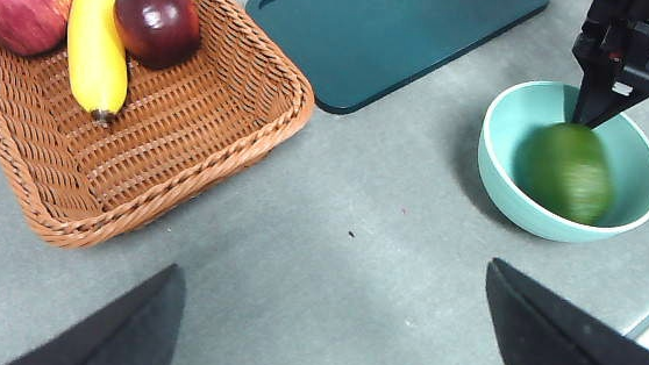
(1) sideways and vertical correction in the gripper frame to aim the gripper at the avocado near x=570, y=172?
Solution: Right 0.153 meters / down 0.067 meters.
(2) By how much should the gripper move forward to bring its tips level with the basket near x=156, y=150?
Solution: 0.270 meters.
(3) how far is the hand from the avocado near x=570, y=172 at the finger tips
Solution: 0.275 meters.
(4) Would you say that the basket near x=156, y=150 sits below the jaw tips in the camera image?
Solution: No.
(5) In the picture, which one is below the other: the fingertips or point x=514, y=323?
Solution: Point x=514, y=323.
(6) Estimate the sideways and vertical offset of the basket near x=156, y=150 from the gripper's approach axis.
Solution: Left 0.138 meters / down 0.070 meters.
